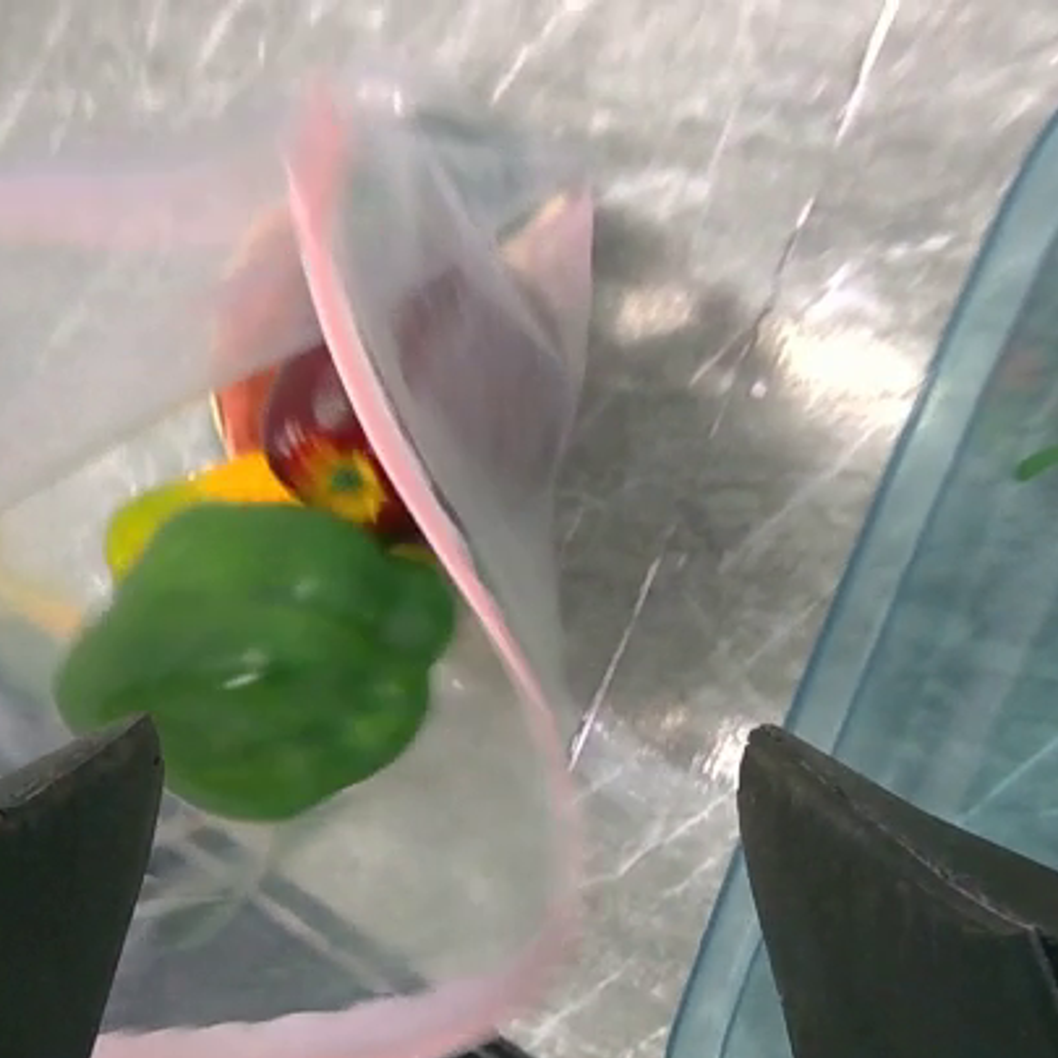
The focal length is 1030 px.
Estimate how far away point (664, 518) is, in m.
0.351
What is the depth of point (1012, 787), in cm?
30.3
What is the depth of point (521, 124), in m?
0.370
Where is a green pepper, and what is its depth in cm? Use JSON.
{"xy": [275, 641], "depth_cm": 21.1}
